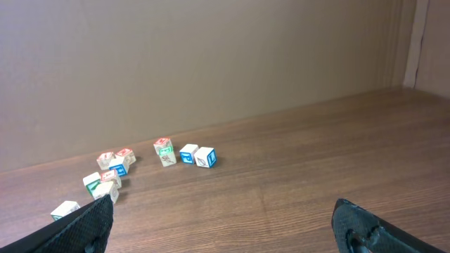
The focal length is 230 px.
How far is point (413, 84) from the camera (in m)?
0.61
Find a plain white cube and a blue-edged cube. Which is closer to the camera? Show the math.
Plain white cube: pixel (69, 206), depth ~ 38.5 cm
Blue-edged cube: pixel (190, 150), depth ~ 48.2 cm
Depths: 38.5 < 48.2
Answer: plain white cube
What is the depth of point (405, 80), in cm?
62.7
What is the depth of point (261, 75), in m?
0.59
